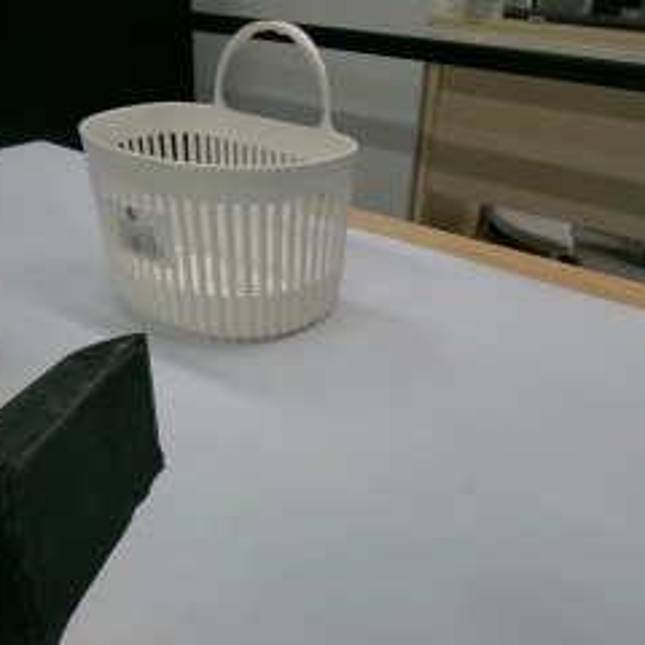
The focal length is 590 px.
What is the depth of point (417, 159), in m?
1.520
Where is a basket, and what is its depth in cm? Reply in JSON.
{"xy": [221, 181], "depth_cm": 27.2}
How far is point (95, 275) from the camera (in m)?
0.382
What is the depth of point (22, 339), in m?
0.313
